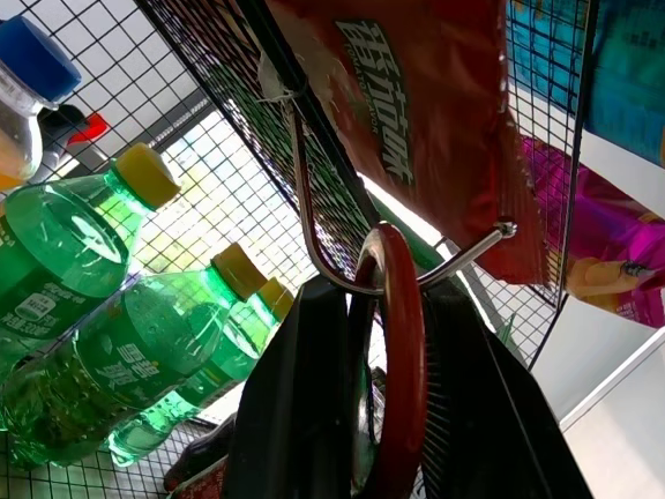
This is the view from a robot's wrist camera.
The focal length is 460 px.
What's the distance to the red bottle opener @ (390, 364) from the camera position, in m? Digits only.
0.062
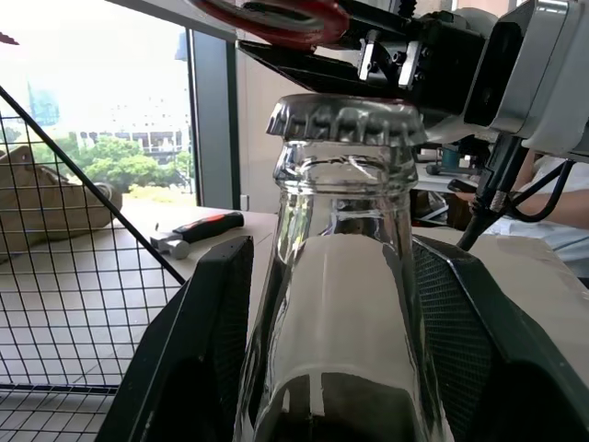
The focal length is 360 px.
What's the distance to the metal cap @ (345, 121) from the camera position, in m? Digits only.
0.075
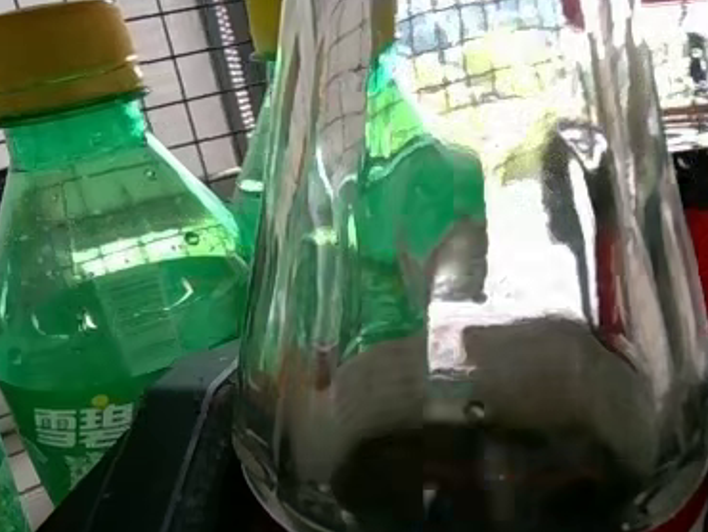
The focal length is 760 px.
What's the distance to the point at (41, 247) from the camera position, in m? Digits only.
0.144
